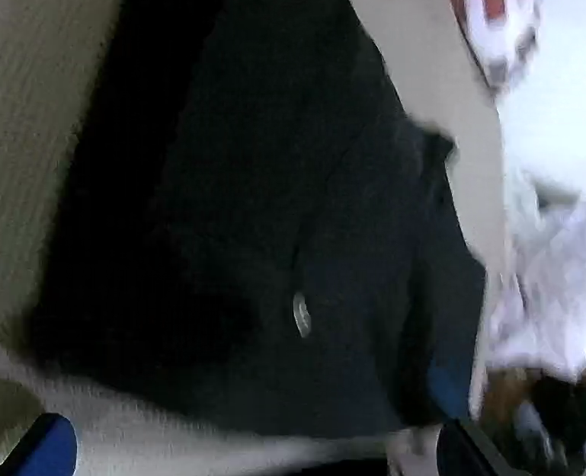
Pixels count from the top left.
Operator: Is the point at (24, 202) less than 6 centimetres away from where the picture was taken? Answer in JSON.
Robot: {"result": false}
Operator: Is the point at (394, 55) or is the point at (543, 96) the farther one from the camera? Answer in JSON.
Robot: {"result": "point at (543, 96)"}
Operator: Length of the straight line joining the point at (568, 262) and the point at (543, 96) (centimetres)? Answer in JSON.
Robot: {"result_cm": 57.1}
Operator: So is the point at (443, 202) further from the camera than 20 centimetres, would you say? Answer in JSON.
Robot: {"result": true}
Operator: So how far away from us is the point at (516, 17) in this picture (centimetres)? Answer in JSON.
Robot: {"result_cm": 55.7}
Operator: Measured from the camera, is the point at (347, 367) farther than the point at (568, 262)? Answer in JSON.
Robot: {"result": false}
